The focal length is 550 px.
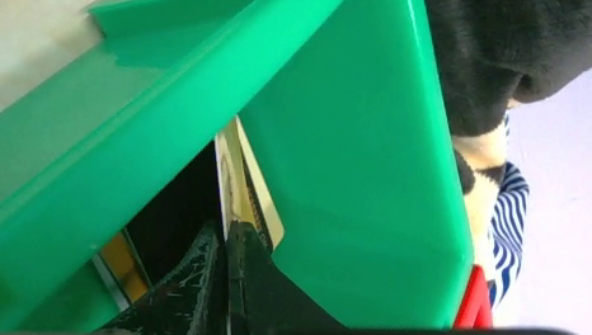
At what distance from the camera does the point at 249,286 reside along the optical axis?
9.6cm

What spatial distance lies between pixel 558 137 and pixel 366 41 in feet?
1.249

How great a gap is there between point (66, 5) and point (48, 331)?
0.281 feet

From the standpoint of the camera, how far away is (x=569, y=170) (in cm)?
48.6

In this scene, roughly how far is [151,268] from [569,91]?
1.297 feet

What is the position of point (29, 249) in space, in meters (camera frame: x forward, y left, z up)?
(0.061, 0.031, -0.010)

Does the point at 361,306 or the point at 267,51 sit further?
the point at 361,306

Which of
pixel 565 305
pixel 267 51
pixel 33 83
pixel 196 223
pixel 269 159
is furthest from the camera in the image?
pixel 565 305

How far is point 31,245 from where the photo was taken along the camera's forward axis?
61mm

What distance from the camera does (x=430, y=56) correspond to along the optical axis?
5.86 inches

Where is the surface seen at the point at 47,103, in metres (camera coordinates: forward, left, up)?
(0.121, 0.057, 0.015)

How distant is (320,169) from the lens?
0.183m

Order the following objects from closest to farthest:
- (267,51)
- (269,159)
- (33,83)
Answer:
(267,51)
(33,83)
(269,159)

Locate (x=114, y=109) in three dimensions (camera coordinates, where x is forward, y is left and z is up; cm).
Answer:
(10.3, 3.5, 1.1)

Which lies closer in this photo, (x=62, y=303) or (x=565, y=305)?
(x=62, y=303)

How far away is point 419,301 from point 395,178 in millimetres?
38

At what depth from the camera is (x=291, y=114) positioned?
0.175 m

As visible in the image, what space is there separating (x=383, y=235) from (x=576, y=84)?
325 mm

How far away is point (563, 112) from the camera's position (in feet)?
1.498

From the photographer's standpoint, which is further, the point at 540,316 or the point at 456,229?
the point at 540,316

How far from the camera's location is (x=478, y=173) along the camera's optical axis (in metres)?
0.249

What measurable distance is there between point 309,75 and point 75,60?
0.066 metres

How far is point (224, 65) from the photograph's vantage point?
0.276ft
